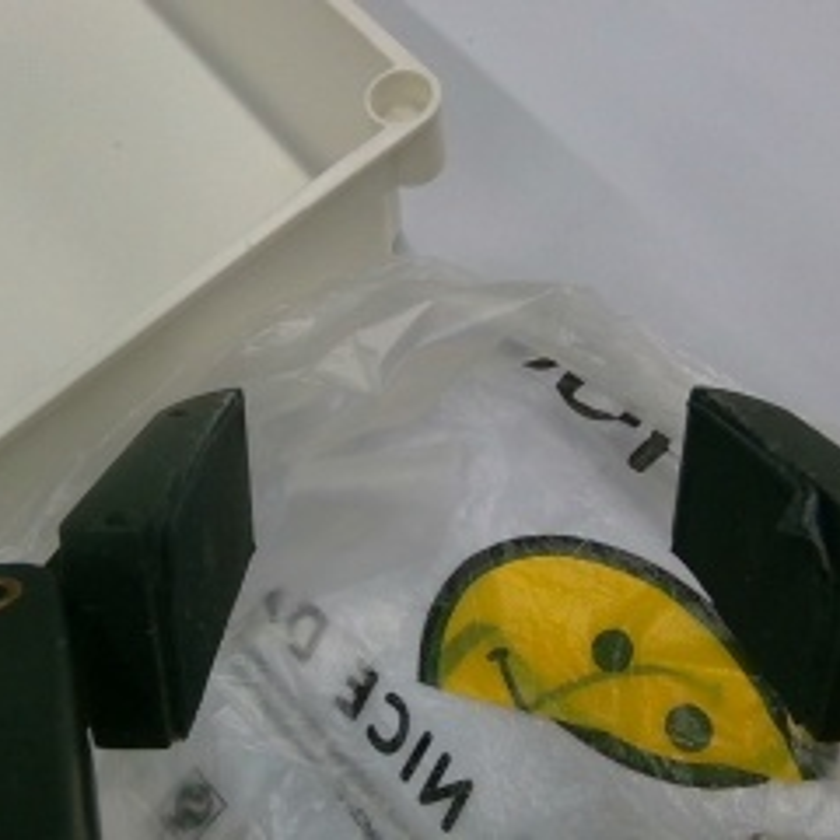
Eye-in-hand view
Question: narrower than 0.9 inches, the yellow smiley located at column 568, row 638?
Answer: no

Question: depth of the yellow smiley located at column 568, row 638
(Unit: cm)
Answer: 21.6 centimetres, roughly.

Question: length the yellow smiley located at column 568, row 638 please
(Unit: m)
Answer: That's around 0.098 metres.

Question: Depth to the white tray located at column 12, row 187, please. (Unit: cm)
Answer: 29.2 centimetres from the camera.

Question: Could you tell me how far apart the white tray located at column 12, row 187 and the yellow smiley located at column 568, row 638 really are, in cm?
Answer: Roughly 26.2 centimetres in a straight line.

